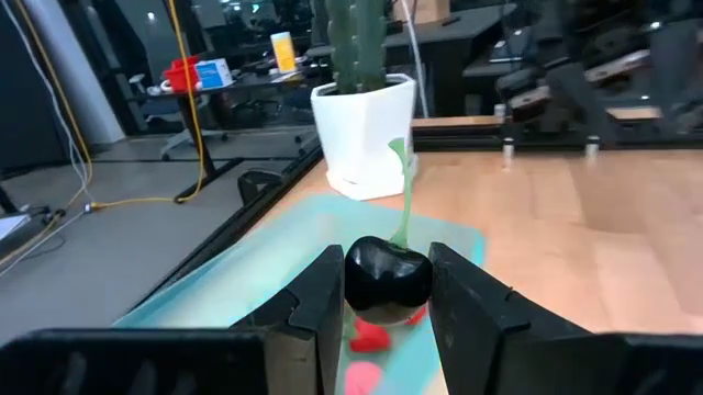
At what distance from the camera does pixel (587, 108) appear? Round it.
Approximately 0.3m.

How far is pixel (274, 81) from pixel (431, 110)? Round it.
Around 1.3m.

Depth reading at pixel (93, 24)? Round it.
Roughly 3.7m.

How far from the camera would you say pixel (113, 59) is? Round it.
Approximately 3.9m.

